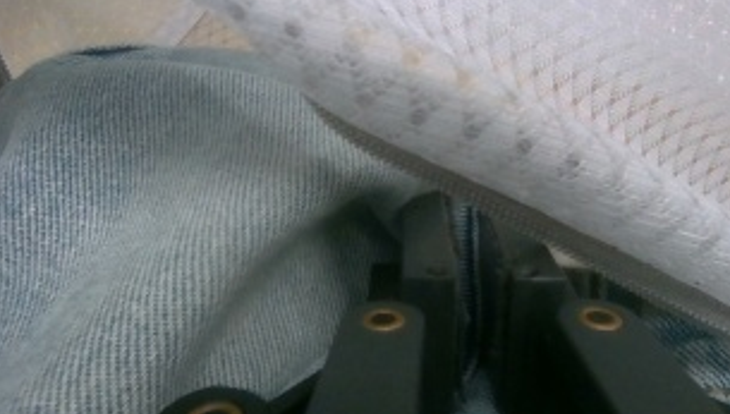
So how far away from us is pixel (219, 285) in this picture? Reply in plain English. 0.074 meters, roughly.
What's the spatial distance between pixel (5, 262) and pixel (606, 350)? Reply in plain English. About 0.079 meters.
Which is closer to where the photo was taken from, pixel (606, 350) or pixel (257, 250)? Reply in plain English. Pixel (606, 350) is nearer.
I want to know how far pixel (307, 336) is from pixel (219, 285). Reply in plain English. It's about 0.018 meters.
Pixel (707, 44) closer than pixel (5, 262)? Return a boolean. False
